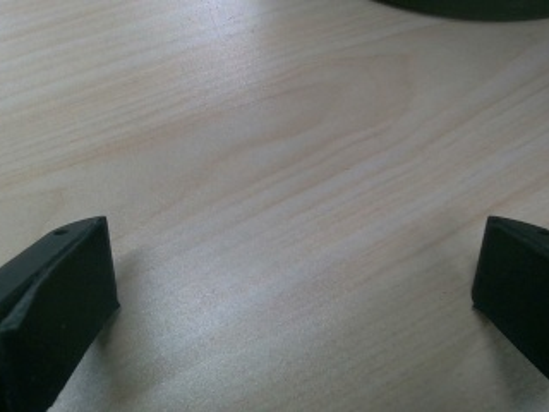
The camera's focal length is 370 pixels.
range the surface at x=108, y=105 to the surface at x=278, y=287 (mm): 87
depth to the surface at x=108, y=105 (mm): 128
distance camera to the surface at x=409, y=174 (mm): 120
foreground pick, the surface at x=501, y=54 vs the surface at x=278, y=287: surface at x=278, y=287
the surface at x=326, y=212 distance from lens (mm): 113
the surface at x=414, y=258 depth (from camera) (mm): 108
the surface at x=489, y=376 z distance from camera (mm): 94
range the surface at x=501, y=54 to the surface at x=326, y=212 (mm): 101
